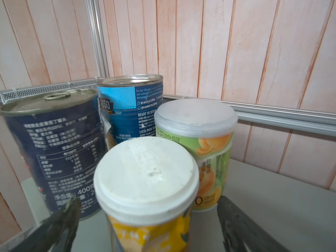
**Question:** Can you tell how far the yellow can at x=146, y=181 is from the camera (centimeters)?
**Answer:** 7.6 centimeters

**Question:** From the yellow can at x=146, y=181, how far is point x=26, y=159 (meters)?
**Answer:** 0.104 meters

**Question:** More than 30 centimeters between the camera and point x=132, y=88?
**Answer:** no

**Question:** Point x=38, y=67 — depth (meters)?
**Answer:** 0.412 meters

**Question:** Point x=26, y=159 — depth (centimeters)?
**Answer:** 9.8 centimeters

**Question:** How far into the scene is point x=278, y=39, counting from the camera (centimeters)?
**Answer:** 29.9 centimeters

